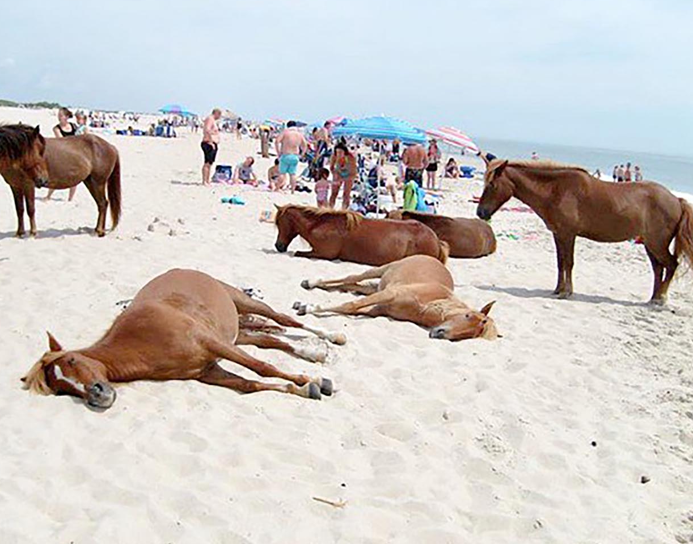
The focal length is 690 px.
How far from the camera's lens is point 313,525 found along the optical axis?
10.4 ft

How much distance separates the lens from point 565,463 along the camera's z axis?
13.3ft

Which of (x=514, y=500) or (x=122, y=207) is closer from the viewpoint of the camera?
(x=514, y=500)

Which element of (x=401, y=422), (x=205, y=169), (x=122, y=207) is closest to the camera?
(x=401, y=422)

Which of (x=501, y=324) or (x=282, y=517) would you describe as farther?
(x=501, y=324)

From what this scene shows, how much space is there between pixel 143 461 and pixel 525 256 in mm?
9858

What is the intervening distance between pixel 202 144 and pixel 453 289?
10325 mm

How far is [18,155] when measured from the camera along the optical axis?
27.1 ft

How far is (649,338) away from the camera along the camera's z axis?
283 inches

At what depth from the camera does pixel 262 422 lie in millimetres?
4203

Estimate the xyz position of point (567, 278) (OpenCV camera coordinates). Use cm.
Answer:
(284, 8, 890)

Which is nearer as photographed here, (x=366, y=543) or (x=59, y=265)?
(x=366, y=543)

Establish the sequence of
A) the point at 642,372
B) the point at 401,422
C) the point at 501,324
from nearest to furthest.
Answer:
the point at 401,422, the point at 642,372, the point at 501,324

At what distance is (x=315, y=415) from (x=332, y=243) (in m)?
5.22

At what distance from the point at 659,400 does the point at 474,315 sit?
1747 mm

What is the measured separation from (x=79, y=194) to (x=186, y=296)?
10.6 meters

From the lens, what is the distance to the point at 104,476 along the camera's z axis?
3403 millimetres

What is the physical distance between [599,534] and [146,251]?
667 centimetres

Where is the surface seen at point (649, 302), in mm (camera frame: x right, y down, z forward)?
(3923, 389, 8955)

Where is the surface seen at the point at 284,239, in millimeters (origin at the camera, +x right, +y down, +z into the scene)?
(-885, -469, 9823)

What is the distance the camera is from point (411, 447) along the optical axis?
407cm

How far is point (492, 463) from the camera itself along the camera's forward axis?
3970mm

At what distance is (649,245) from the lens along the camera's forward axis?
909 cm
